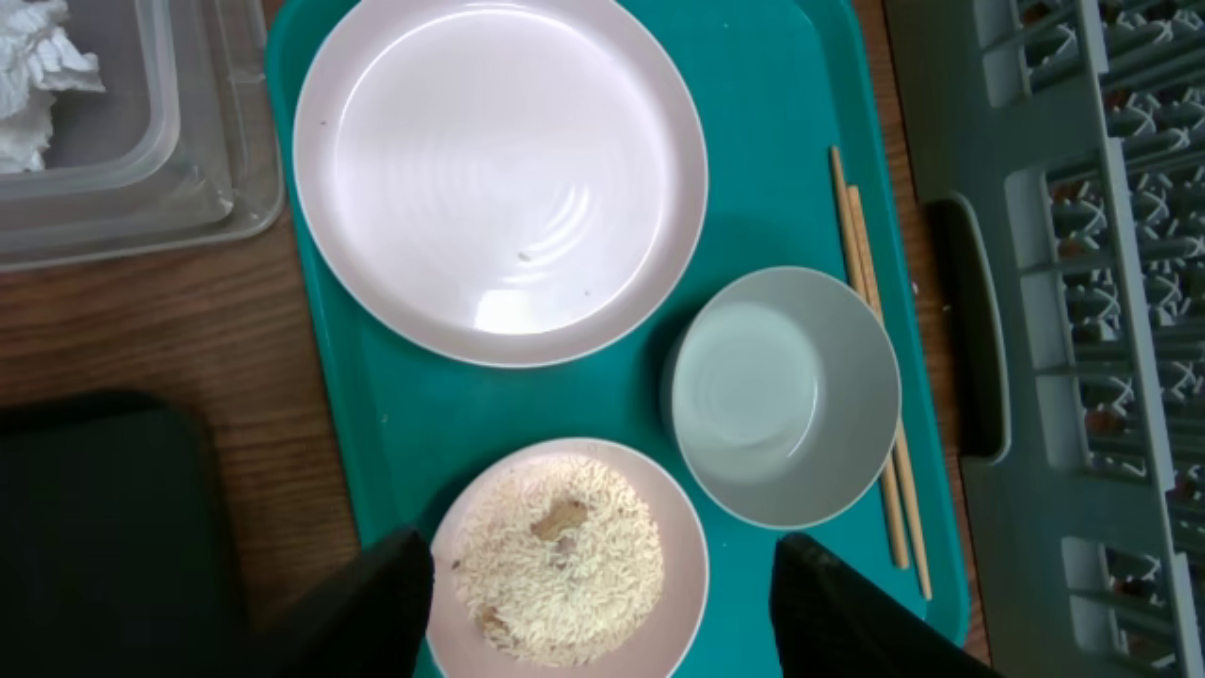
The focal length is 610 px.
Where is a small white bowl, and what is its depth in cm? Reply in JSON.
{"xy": [780, 385], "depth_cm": 32.7}
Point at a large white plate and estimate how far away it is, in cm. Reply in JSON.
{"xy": [499, 157], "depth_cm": 29.1}
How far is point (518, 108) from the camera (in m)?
0.294
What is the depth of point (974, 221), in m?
0.332
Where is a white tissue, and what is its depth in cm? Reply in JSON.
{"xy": [44, 64], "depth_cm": 21.6}
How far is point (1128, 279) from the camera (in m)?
0.269
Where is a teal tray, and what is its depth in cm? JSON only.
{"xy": [433, 413], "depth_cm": 28.1}
